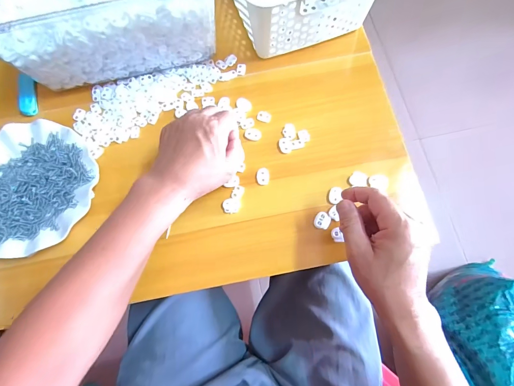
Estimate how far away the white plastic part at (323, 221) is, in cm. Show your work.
Opposite edges: (323, 211), (323, 229)
True span ~ 2.4 cm
Span in pixels = 229 - 211 = 18 px
Focal length ~ 290 px
Distance from the camera = focal length * true span / span in pixels = 290 * 2.4 / 18 = 38.7 cm
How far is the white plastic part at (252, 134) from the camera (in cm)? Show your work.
Opposite edges: (243, 134), (261, 134)
True span ~ 2.5 cm
Span in pixels = 261 - 243 = 18 px
Distance from the camera = focal length * true span / span in pixels = 290 * 2.5 / 18 = 40.3 cm
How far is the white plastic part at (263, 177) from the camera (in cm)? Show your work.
Opposite edges: (262, 167), (262, 185)
True span ~ 2.5 cm
Span in pixels = 185 - 167 = 18 px
Distance from the camera = focal length * true span / span in pixels = 290 * 2.5 / 18 = 40.3 cm
